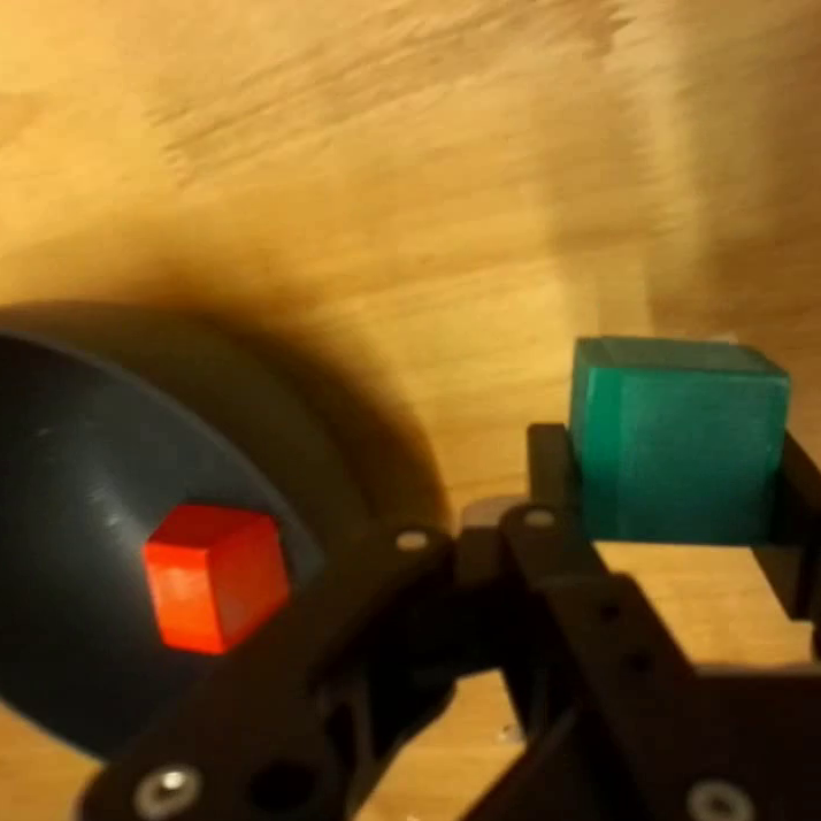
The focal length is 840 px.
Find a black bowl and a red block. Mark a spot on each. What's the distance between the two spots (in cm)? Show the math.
Black bowl: at (4, 496), depth ≈ 29.0 cm
Red block: at (215, 578), depth ≈ 27.5 cm
Gap in the image plane ≈ 8.2 cm
Depth gap = 29.0 - 27.5 = 1.5 cm
Distance = √(gap in the image plane² + depth gap²) = √(8.2² + 1.5²) = 8.3 cm
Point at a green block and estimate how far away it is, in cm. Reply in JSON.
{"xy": [684, 449], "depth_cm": 14.7}
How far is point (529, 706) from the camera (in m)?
0.111
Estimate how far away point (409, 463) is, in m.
0.269
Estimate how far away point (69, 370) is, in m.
0.275
